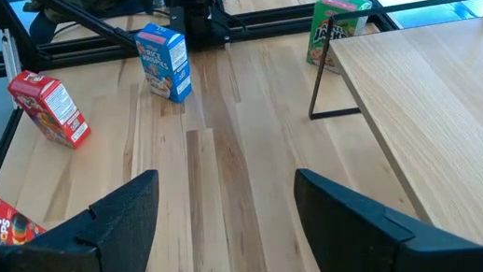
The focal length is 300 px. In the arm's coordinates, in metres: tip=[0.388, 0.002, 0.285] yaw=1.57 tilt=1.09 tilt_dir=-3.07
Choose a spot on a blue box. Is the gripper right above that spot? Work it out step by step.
Blue box: pixel (159, 41)
Where the gripper would land: below the picture
Error right in the picture ≈ -0.096 m
Error up in the picture ≈ 0.349 m
Picture right, in the arm's axes = (cos(yaw), sin(yaw)) = (cos(1.57), sin(1.57)) = (0.001, 1.000)
Picture up, in the arm's axes = (-sin(yaw), cos(yaw)) = (-1.000, 0.001)
Move = error right · picture right + error up · picture up = -0.096 · (0.001, 1.000) + 0.349 · (-1.000, 0.001) = (-0.349, -0.096) m
Target = tip + move = (0.388, 0.002) + (-0.349, -0.096) = (0.039, -0.094) m
Distance to move = √((-0.349)² + (-0.096)²) = 0.362 m
Lined up (within 0.02 m)? 0.362 ≥ 0.02, so no
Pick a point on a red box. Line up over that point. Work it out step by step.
Red box: pixel (41, 96)
Where the gripper would land: below the picture
Error right in the picture ≈ -0.258 m
Error up in the picture ≈ 0.255 m
Picture right, in the arm's axes = (cos(yaw), sin(yaw)) = (cos(1.57), sin(1.57)) = (0.001, 1.000)
Picture up, in the arm's axes = (-sin(yaw), cos(yaw)) = (-1.000, 0.001)
Move = error right · picture right + error up · picture up = -0.258 · (0.001, 1.000) + 0.255 · (-1.000, 0.001) = (-0.255, -0.258) m
Target = tip + move = (0.388, 0.002) + (-0.255, -0.258) = (0.133, -0.256) m
Distance to move = √((-0.255)² + (-0.258)²) = 0.363 m
Lined up to begin with (within 0.02 m)? 0.363 ≥ 0.02, so no
